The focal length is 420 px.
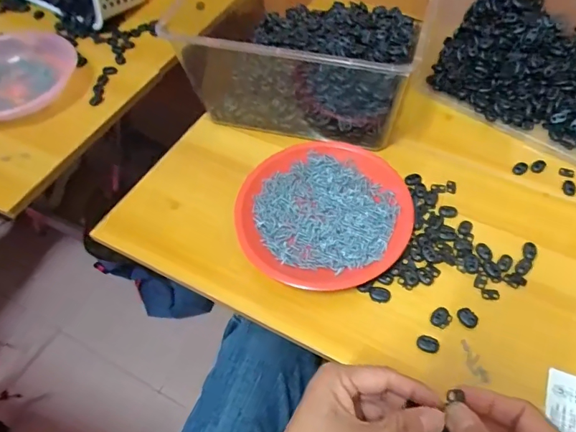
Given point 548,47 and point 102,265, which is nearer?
point 548,47

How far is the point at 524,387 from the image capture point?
377 millimetres

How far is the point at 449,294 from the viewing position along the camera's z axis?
43.2 centimetres

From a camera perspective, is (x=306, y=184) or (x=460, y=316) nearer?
(x=460, y=316)

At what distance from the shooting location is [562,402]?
0.365m

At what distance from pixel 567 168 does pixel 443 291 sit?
247 mm

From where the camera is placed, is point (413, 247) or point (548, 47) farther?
point (548, 47)

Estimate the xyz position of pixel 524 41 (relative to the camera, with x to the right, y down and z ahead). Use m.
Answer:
(0.325, -0.240, 0.557)

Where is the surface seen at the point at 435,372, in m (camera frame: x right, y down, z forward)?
(0.140, 0.148, 0.391)

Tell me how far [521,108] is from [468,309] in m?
0.297

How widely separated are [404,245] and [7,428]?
86.3 cm

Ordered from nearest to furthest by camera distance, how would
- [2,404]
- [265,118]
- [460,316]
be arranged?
[460,316] < [265,118] < [2,404]

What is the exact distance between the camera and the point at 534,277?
43.1 centimetres

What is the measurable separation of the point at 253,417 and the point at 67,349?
66.0 cm

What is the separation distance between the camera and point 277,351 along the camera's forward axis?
18.57 inches

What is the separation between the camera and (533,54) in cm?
55.6

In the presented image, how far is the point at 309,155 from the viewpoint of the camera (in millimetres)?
526

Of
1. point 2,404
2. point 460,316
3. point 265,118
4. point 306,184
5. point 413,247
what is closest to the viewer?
point 460,316

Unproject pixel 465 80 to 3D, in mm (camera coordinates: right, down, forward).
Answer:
(247, -189, 572)

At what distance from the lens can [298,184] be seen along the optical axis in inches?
20.29

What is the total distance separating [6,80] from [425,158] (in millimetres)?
612

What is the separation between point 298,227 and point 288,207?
0.029m

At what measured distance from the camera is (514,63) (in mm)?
562
